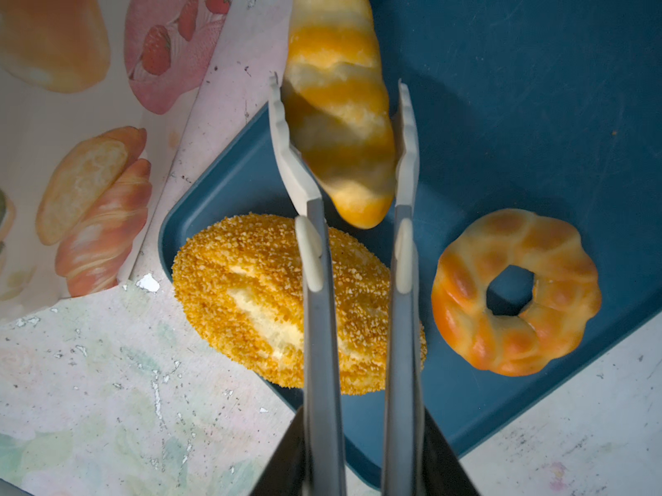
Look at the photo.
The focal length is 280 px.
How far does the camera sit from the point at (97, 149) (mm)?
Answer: About 144 millimetres.
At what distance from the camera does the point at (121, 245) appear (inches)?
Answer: About 7.8 inches from the camera.
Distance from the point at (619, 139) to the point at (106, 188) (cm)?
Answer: Just about 30.6 centimetres.
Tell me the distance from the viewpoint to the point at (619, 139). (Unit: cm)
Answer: The depth is 16.7 centimetres.
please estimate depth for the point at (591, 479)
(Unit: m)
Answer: About 0.209 metres.
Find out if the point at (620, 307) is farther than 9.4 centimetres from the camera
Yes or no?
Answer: yes
